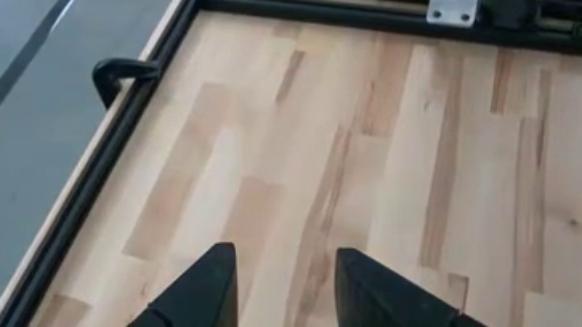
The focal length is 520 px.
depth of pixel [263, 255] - 18.6 in
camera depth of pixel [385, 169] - 20.3 in
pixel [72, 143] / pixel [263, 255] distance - 54.6 in
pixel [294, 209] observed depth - 19.6 in
